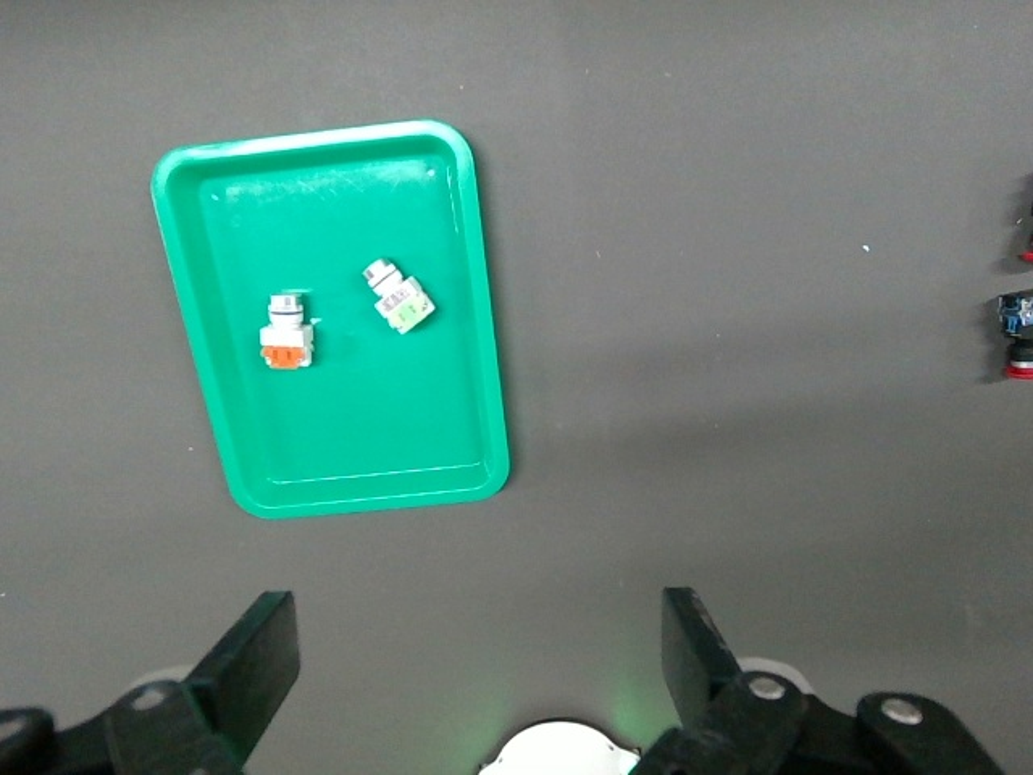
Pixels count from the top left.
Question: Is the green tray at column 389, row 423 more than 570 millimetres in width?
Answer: no

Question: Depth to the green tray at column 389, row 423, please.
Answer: approx. 590 millimetres

